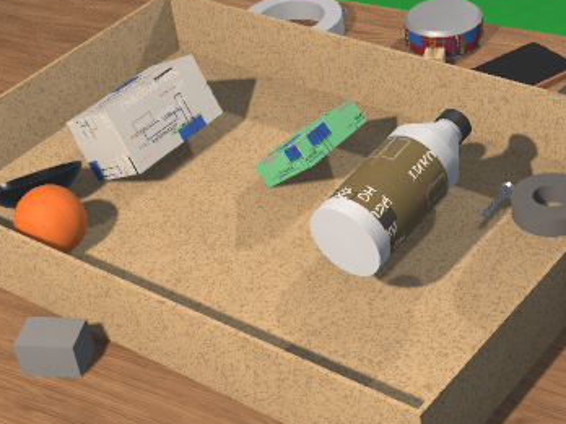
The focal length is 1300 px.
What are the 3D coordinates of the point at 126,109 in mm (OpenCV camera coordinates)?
(-146, -96, 1222)

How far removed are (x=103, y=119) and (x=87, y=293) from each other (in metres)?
0.208

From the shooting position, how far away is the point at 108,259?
3.862 feet

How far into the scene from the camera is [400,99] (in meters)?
1.297

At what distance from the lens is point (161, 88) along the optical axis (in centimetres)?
125.0

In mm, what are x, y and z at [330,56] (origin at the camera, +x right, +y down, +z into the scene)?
(49, -159, 1327)

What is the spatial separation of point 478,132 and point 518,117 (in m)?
0.053

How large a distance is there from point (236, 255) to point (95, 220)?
15.6 cm

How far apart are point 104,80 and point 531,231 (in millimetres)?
515

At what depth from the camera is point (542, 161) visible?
1.210 metres

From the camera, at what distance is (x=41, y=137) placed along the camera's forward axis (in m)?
1.352

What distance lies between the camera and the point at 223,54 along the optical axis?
56.49 inches

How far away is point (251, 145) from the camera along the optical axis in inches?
51.10

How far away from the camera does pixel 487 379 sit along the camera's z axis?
0.940 metres

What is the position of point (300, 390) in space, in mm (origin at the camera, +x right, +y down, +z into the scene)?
(12, 130, 948)

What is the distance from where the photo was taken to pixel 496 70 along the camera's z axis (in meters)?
1.342
